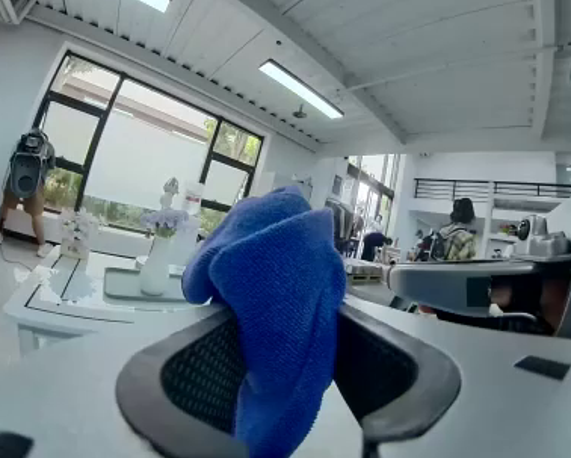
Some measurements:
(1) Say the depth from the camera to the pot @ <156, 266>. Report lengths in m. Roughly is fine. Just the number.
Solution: 0.7
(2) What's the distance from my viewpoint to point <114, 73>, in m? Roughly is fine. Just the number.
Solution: 2.3
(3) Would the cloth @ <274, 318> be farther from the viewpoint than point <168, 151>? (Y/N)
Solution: N
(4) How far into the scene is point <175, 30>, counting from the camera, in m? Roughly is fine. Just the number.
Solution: 1.9
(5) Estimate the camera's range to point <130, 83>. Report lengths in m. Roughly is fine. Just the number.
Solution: 2.6
